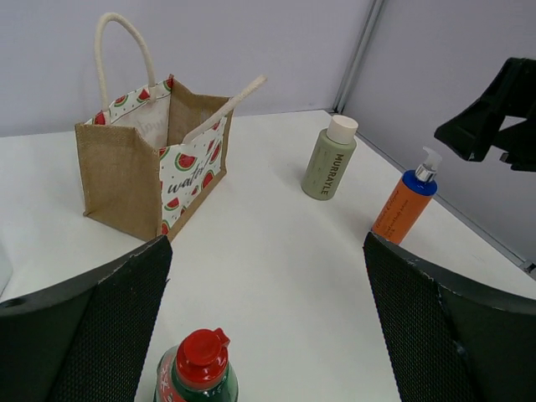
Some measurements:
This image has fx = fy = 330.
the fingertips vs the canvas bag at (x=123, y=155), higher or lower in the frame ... lower
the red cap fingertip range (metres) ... 0.082
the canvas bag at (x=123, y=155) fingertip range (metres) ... 0.333
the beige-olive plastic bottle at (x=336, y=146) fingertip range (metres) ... 0.438
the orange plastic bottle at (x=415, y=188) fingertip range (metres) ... 0.409
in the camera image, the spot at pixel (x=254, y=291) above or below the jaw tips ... below
